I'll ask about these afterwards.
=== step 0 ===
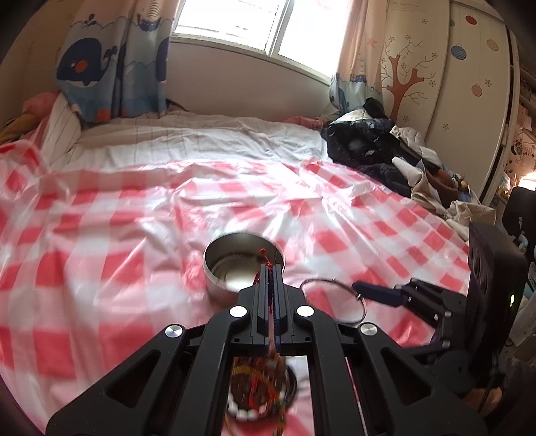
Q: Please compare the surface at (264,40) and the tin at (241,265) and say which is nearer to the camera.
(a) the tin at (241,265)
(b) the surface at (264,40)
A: a
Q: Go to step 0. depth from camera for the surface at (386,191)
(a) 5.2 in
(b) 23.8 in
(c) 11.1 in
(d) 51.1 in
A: b
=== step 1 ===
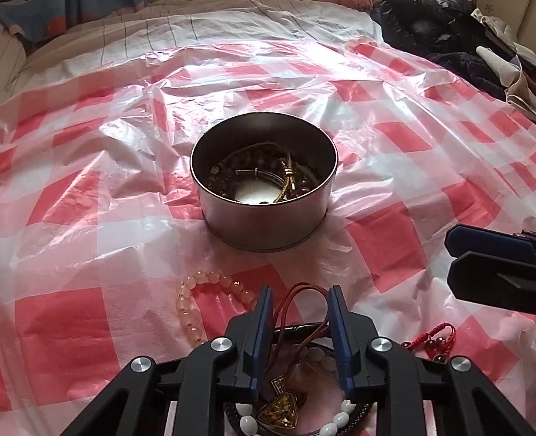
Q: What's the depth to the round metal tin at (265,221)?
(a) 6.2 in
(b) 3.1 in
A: a
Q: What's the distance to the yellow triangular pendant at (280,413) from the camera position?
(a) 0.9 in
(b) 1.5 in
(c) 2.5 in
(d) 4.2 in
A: d
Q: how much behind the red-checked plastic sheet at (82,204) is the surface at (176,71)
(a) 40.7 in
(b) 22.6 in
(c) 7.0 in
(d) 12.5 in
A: c
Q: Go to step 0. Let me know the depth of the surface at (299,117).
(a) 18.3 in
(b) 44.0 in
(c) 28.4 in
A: b
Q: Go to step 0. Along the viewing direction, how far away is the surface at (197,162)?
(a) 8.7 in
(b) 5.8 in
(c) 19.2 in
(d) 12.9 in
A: c
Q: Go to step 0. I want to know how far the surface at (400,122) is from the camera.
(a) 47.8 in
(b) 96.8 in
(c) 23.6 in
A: a
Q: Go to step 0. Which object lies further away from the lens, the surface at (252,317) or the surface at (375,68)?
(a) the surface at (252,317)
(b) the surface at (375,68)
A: b
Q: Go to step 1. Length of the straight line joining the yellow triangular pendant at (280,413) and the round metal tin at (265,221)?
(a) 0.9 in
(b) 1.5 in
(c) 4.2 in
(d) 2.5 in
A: c
